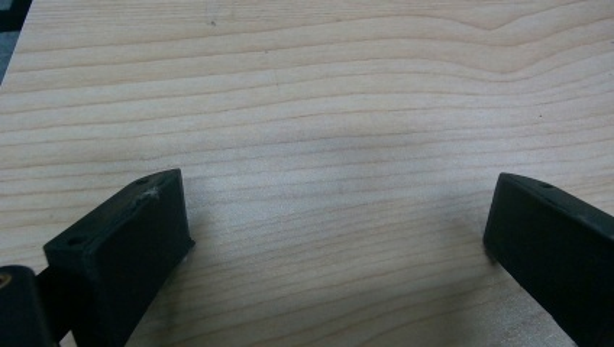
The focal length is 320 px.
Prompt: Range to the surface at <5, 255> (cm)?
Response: 9.6 cm

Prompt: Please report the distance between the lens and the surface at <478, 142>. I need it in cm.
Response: 11.1 cm

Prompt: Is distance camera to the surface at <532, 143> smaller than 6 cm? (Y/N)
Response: N

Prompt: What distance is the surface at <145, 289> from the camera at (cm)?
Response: 6.7 cm

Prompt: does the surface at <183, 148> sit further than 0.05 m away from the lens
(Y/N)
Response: Y

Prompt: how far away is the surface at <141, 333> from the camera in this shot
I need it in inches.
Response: 3.4 in

